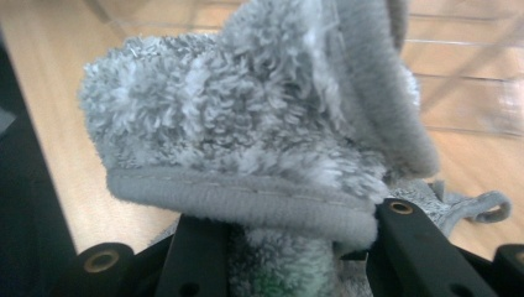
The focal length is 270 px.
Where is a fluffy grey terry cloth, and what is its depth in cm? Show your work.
Position in the image: (257, 133)
Opposite edges: (107, 186), (420, 124)
Span in pixels = √((420 − 107)² + (186 − 124)²) = 319 px
True span ≈ 8.3 cm
Distance from the camera = focal length × true span / span in pixels = 270 × 8.3 / 319 = 7.0 cm
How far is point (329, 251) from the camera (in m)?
0.064
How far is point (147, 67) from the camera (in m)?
0.073
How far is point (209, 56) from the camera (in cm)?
6.9
